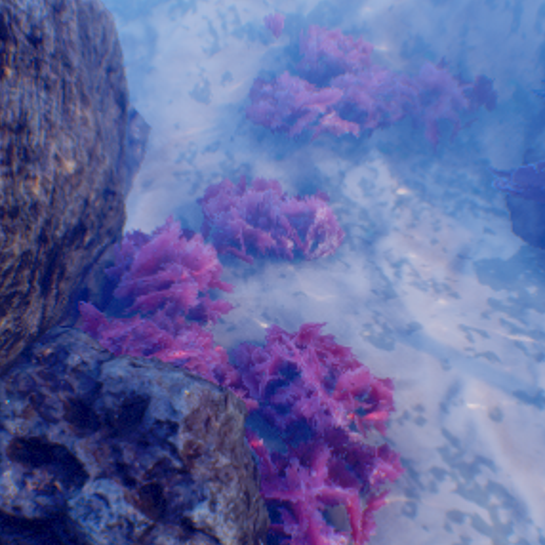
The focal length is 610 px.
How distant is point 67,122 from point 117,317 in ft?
8.17

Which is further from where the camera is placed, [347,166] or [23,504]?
[347,166]

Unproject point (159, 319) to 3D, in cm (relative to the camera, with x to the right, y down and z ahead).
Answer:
(-107, 46, 577)

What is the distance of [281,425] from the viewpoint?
496cm

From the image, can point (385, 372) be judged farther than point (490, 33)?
No

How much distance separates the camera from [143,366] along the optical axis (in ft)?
12.3

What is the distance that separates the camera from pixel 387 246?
25.4 ft

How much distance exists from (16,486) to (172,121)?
7200 millimetres

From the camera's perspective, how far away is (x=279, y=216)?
7184 mm

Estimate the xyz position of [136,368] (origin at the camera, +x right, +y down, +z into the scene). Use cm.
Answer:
(-83, 60, 369)

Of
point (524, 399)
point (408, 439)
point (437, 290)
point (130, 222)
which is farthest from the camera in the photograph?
point (130, 222)

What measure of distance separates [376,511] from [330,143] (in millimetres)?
5756

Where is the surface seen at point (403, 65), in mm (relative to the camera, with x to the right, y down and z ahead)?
(2062, -3217, 9880)

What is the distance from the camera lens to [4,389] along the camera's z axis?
11.6 ft

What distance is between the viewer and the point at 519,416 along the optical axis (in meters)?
5.57

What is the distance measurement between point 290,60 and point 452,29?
2.56 m

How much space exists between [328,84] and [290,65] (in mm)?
1087

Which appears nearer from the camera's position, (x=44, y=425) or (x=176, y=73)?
(x=44, y=425)

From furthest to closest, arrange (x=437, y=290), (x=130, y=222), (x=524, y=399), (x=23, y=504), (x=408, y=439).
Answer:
(x=130, y=222), (x=437, y=290), (x=524, y=399), (x=408, y=439), (x=23, y=504)

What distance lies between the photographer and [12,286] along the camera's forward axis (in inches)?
130

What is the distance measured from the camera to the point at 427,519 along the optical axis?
4.64 meters

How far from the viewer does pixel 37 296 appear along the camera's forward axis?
3.66m

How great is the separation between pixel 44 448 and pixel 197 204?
508 centimetres
